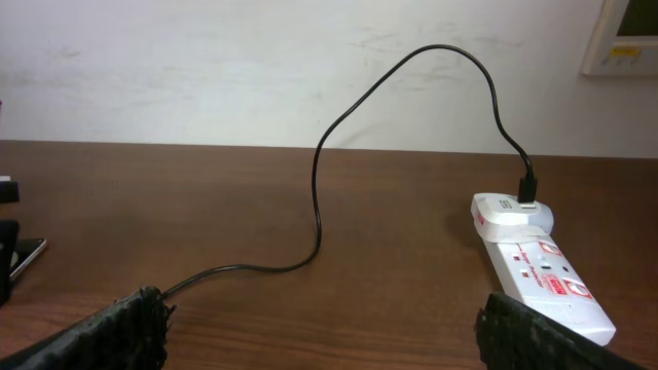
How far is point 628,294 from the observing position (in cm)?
31.3

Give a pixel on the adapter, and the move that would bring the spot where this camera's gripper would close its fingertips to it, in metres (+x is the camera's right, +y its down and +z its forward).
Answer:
(511,212), offset (0.187, -0.006, 0.240)

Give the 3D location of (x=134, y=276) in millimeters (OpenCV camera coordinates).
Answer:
(-200, 97, 345)

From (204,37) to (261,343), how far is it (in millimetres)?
497

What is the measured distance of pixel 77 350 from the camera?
63 millimetres

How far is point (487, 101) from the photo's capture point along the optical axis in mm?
556

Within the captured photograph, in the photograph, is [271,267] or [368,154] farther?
[368,154]

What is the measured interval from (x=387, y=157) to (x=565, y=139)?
307mm

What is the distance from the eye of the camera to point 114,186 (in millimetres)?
515

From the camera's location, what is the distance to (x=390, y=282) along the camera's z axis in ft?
1.09

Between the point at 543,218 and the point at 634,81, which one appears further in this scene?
the point at 634,81

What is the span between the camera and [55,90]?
632 mm

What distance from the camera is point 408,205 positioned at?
456 millimetres

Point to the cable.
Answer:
(316, 207)

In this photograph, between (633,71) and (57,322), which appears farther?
(633,71)

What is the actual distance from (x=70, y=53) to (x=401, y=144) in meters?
0.62

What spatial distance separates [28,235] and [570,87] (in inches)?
31.50

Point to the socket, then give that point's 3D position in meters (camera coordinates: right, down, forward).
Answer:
(540, 271), at (0.190, 0.078, 0.293)

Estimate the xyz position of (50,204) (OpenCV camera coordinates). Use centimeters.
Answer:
(-39.4, 2.9, 47.3)

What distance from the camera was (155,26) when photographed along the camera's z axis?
55.7 cm
